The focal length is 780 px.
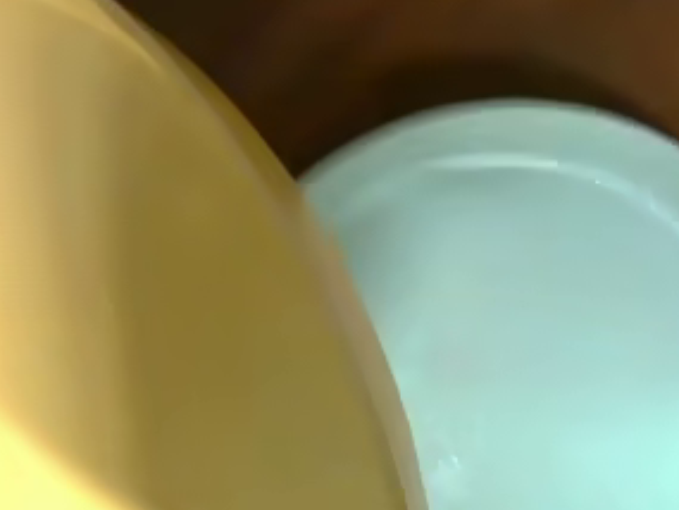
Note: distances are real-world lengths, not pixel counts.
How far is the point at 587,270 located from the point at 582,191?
0.024 metres

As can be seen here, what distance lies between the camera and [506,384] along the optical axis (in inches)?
9.04

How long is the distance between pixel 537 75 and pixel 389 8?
0.160 ft

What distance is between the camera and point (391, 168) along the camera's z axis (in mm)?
224

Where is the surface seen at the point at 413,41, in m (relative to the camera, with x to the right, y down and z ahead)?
(0.023, -0.064, 0.236)

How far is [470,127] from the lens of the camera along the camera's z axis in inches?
8.63

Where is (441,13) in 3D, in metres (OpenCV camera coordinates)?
(0.031, -0.073, 0.236)

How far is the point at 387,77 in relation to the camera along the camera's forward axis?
0.236m

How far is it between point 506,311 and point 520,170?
1.65 inches

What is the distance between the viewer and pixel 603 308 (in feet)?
0.751

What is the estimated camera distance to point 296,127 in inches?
9.29

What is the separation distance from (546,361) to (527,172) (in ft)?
0.186

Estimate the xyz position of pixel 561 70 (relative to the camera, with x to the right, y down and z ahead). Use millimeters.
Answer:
(67, -56, 233)

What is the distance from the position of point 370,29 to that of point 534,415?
0.127m

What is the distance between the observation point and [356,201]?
0.226m

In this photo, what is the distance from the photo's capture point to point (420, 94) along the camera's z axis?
23.5cm

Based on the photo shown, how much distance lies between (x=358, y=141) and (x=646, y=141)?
81 millimetres

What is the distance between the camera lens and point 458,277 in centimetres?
23.1
